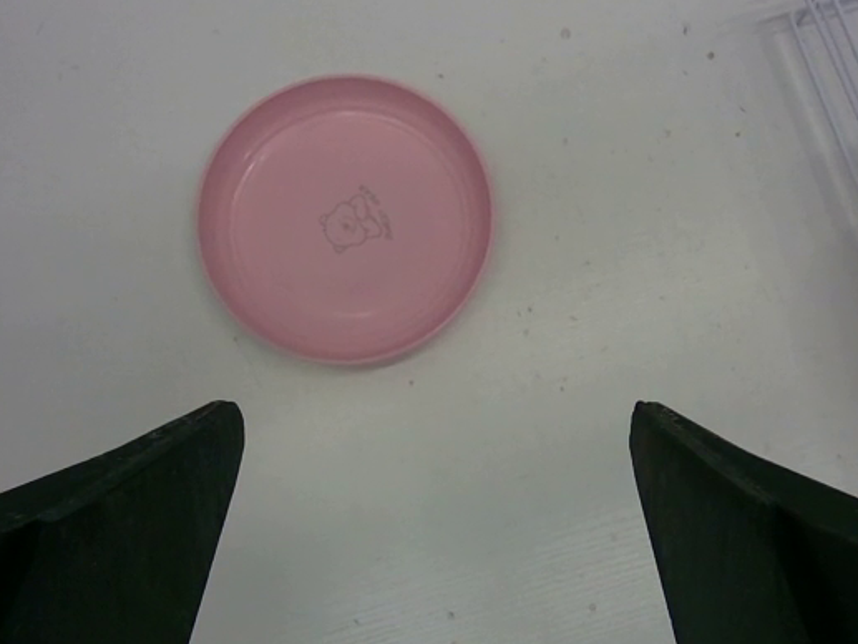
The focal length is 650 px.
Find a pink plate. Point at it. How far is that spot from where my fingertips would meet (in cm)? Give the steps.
Where the fingertips would meet: at (433, 415), depth ≈ 14.9 cm
Pink plate: at (346, 223), depth ≈ 44.2 cm
Forward = object depth − fingertip depth = 44.2 − 14.9 = 29.3 cm
Right of the fingertips ≈ -7.1 cm
Down from the fingertips ≈ -9.9 cm
Straight-line distance = √(forward² + right² + down²) = √(29.3² + (-7.1)² + (-9.9)²) = 31.7 cm
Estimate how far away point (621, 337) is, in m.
0.44
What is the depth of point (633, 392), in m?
0.43
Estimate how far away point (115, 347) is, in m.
0.43
